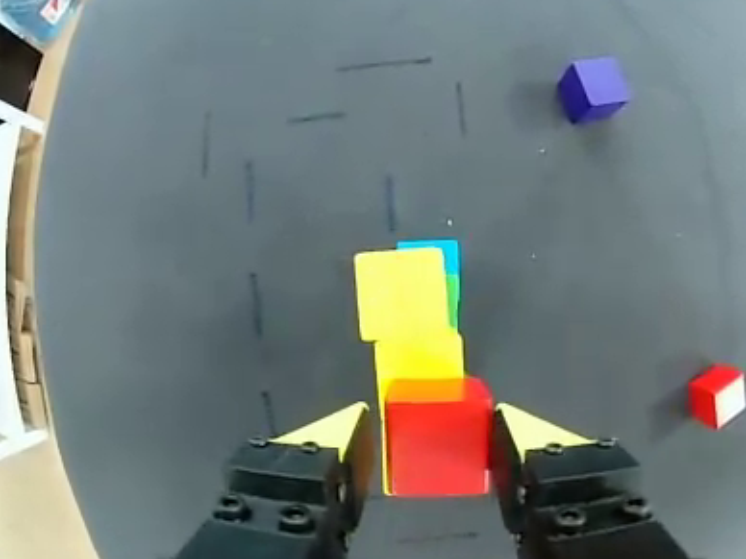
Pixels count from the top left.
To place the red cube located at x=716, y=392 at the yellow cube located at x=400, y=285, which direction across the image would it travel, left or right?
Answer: Left
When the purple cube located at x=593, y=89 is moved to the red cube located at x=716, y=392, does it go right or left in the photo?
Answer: Right
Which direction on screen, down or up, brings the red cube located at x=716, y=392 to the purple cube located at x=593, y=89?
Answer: Up
